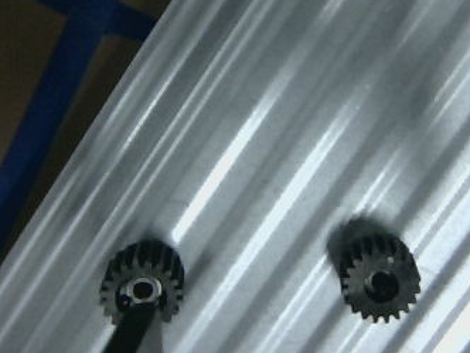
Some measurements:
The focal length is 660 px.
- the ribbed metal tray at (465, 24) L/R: Right
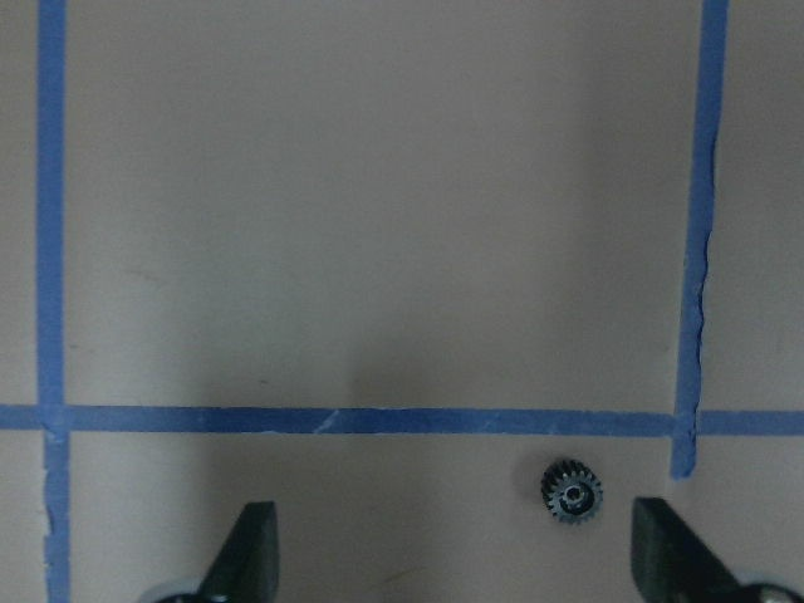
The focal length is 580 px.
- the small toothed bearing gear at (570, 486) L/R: Right
